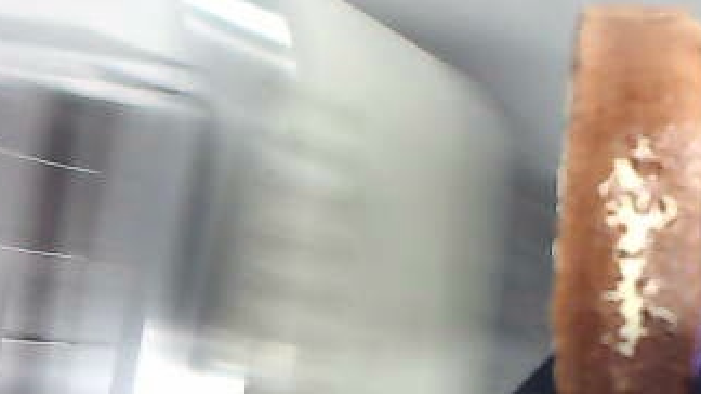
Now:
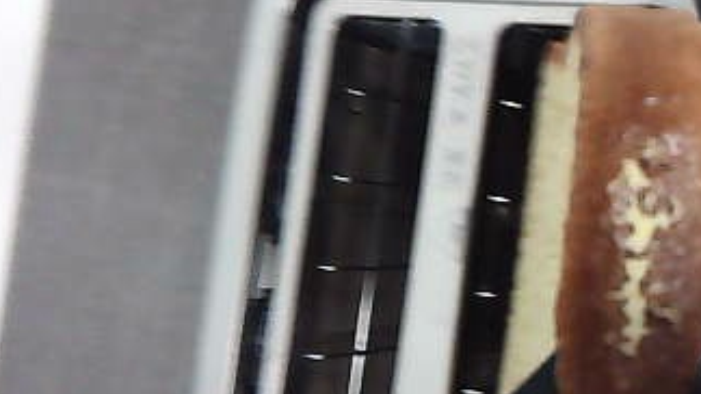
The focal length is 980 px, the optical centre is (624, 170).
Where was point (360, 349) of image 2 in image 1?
out of view
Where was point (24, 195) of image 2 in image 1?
out of view
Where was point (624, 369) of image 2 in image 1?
moved
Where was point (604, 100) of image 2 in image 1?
moved
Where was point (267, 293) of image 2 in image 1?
out of view
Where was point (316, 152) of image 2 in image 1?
out of view
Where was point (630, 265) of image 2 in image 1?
moved
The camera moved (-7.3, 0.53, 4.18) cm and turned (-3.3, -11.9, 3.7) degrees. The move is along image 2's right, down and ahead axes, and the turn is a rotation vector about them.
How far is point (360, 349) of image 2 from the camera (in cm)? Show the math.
Same point in image 1: out of view, so can't triangulate
Depth by eye ≈ 29.2 cm
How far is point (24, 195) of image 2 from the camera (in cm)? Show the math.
Same point in image 1: out of view, so can't triangulate
Depth by eye ≈ 60.5 cm
